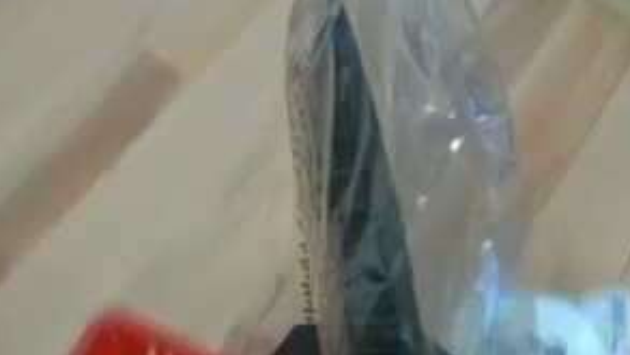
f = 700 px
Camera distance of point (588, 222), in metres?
0.330 m

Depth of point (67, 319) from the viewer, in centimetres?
28.6 cm

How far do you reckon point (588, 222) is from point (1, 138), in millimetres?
278 mm

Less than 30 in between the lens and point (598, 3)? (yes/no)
Yes

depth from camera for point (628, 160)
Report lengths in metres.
0.349 m

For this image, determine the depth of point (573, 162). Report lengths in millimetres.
345 mm

